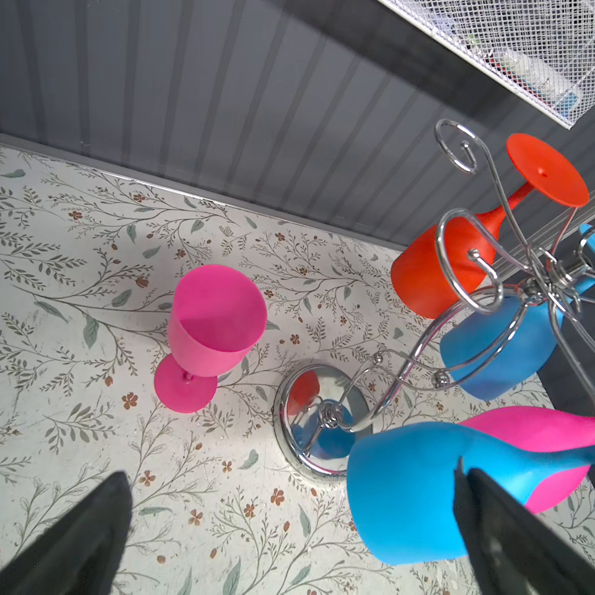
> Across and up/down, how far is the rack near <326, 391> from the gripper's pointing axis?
Right by 4.5 centimetres / down by 23.3 centimetres.
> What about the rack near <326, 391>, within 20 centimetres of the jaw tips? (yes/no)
No.
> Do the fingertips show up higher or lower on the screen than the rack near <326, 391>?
Lower.
